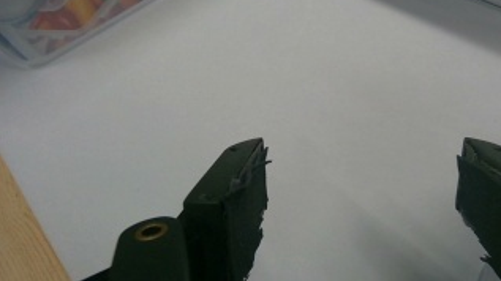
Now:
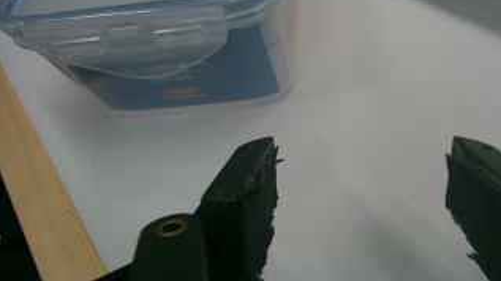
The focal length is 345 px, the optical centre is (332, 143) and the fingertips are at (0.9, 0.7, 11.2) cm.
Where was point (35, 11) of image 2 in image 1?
out of view
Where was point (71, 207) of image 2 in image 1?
[28, 210]
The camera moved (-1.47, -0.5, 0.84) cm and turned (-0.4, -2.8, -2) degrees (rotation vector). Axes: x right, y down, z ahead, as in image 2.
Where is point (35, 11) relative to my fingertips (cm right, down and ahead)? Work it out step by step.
Match in image 1: out of view, so can't triangulate
Depth ~ 14.5 cm
Right of the camera = (x - centre x) * depth / focal length = (35 - 332) * 14.5 / 345 = -12.5 cm
Down from the camera = (y - centre y) * depth / focal length = (11 - 143) * 14.5 / 345 = -5.5 cm
Offset = (right, down, depth) - fingertips = (-12.5, -5.5, 14.5) - (0.9, 0.7, 11.2) = (-13.4, -6.2, 3.3) cm
Between the fingers? no
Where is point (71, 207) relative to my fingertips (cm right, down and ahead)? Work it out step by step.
Match in image 1: (28, 210)
Lens distortion: small
With the camera's turn undone = (28, 210) rotated by (0.4, 2.8, 2) degrees = (55, 195)
Disparity in x = 55 - 71 = -16 px
Pixels from centre = 55 - 332 = -277 px
Depth = (focal length * move right - pixels from centre * move ahead) / disparity = (345 * (-1.47) - (-277) * 0.84) / (-16) = (-507.15 - (-232.68)) / (-16) = -274.47 / (-16) = 17.2 cm
Right of the camera ~ -13.2 cm
Down from the camera ~ 3.2 cm
Offset = (right, down, depth) - fingertips = (-13.2, 3.2, 17.2) - (0.9, 0.7, 11.2) = (-14.1, 2.5, 6.0) cm
Between the fingers? no
